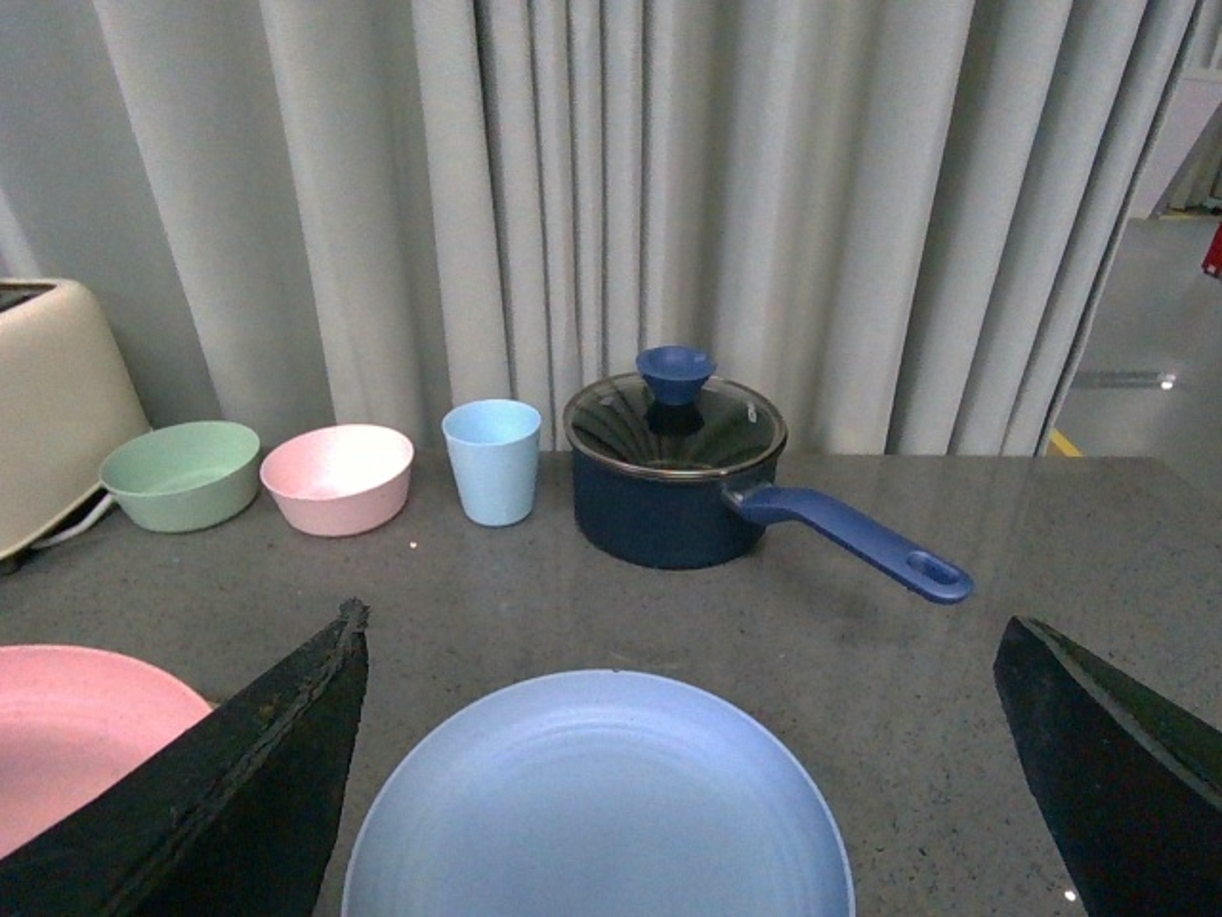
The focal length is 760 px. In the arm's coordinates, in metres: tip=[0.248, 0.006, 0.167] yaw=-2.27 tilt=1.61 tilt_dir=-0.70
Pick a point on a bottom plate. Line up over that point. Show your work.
Bottom plate: at (608, 793)
Spot straight below the gripper: below the picture
Offset right in the picture ≈ -0.018 m
Offset up in the picture ≈ 0.192 m
Picture right, in the arm's axes = (cos(yaw), sin(yaw)) = (cos(-2.27), sin(-2.27)) = (-0.644, -0.765)
Picture up, in the arm's axes = (-sin(yaw), cos(yaw)) = (0.765, -0.644)
Move = offset right · picture right + offset up · picture up = -0.018 · (-0.644, -0.765) + 0.192 · (0.765, -0.644) = (0.158, -0.110) m
New position = tip + move = (0.248, 0.006) + (0.158, -0.110) = (0.406, -0.104) m
Distance to move = √(0.158² + (-0.110)²) = 0.193 m
Lined up to begin with (within 0.02 m)? 0.193 ≥ 0.02, so no
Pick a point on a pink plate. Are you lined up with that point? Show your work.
Pink plate: at (86, 715)
Spot straight below the gripper: below the picture
Offset right in the picture ≈ -0.302 m
Offset up in the picture ≈ 0.222 m
Picture right, in the arm's axes = (cos(yaw), sin(yaw)) = (cos(-2.27), sin(-2.27)) = (-0.644, -0.765)
Picture up, in the arm's axes = (-sin(yaw), cos(yaw)) = (0.765, -0.644)
Move = offset right · picture right + offset up · picture up = -0.302 · (-0.644, -0.765) + 0.222 · (0.765, -0.644) = (0.364, 0.088) m
New position = tip + move = (0.248, 0.006) + (0.364, 0.088) = (0.612, 0.094) m
Distance to move = √(0.364² + 0.088²) = 0.374 m
Lined up (within 0.02 m)? 0.374 ≥ 0.02, so no
